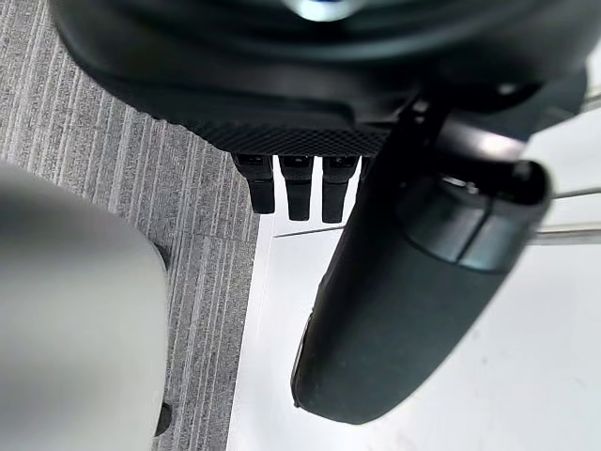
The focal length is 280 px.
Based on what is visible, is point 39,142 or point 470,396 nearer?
point 470,396

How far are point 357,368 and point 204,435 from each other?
68.4 centimetres

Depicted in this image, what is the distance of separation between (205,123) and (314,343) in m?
0.056

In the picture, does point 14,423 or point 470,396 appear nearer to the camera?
point 14,423

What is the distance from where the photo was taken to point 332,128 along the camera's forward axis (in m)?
0.062

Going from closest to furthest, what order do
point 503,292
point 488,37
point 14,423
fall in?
point 488,37
point 14,423
point 503,292

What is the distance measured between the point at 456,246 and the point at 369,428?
0.879ft

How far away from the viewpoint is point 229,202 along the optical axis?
60.7 cm

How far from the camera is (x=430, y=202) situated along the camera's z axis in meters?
0.041

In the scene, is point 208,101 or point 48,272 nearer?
point 208,101

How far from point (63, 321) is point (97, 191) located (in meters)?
0.536

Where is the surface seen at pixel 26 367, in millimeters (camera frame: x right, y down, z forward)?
(-122, 55, 116)

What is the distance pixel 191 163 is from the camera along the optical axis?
1.907 feet

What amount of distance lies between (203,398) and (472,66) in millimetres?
694

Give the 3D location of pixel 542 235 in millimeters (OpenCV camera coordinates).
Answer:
(129, -1, 159)

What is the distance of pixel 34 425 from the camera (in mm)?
105

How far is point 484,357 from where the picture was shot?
17.6 centimetres

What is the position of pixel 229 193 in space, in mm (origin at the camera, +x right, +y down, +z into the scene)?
(-182, -97, 607)

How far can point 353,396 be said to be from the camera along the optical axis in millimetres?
69

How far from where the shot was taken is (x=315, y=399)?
72 millimetres

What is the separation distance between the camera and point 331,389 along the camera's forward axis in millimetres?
68

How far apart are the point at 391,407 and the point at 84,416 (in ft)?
0.460

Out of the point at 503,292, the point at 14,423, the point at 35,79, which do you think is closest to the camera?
the point at 14,423
